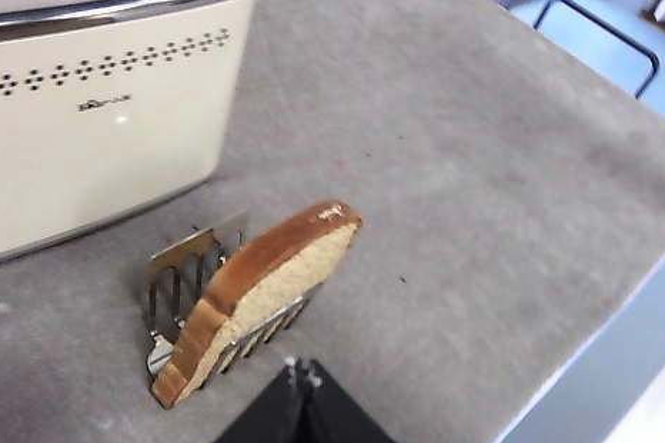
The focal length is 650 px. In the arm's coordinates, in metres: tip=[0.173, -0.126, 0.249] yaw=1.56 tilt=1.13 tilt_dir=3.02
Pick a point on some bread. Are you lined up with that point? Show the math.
Bread: pixel (260, 290)
Spot straight below the gripper: below the image
Error right in the image ~ 0.009 m
Error up in the image ~ 0.134 m
Image right, in the arm's axes = (cos(yaw), sin(yaw)) = (cos(1.56), sin(1.56)) = (0.011, 1.000)
Image up, in the arm's axes = (-sin(yaw), cos(yaw)) = (-1.000, 0.011)
Move = error right * image right + error up * image up = 0.009 * (0.011, 1.000) + 0.134 * (-1.000, 0.011) = (-0.134, 0.010) m
Goal = tip + move = (0.173, -0.126) + (-0.134, 0.010) = (0.039, -0.116) m
Length of the move = sqrt((-0.134)**2 + 0.010**2) = 0.134 m
Lined up (within 0.02 m)? 0.134 >= 0.02, so no
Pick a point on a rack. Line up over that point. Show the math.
Rack: pixel (186, 282)
Spot straight below the gripper: below the image
Error right in the image ~ -0.029 m
Error up in the image ~ 0.221 m
Image right, in the arm's axes = (cos(yaw), sin(yaw)) = (cos(1.56), sin(1.56)) = (0.011, 1.000)
Image up, in the arm's axes = (-sin(yaw), cos(yaw)) = (-1.000, 0.011)
Move = error right * image right + error up * image up = -0.029 * (0.011, 1.000) + 0.221 * (-1.000, 0.011) = (-0.221, -0.027) m
Goal = tip + move = (0.173, -0.126) + (-0.221, -0.027) = (-0.048, -0.153) m
Length of the move = sqrt((-0.221)**2 + (-0.027)**2) = 0.223 m
Lined up already (within 0.02 m)? 0.223 >= 0.02, so no
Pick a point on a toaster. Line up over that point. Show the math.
Toaster: pixel (23, 107)
Spot straight below the gripper: below the image
Error right in the image ~ -0.122 m
Error up in the image ~ 0.210 m
Image right, in the arm's axes = (cos(yaw), sin(yaw)) = (cos(1.56), sin(1.56)) = (0.011, 1.000)
Image up, in the arm's axes = (-sin(yaw), cos(yaw)) = (-1.000, 0.011)
Move = error right * image right + error up * image up = -0.122 * (0.011, 1.000) + 0.210 * (-1.000, 0.011) = (-0.211, -0.120) m
Goal = tip + move = (0.173, -0.126) + (-0.211, -0.120) = (-0.038, -0.246) m
Length of the move = sqrt((-0.211)**2 + (-0.120)**2) = 0.243 m
Lined up already (within 0.02 m)? 0.243 >= 0.02, so no
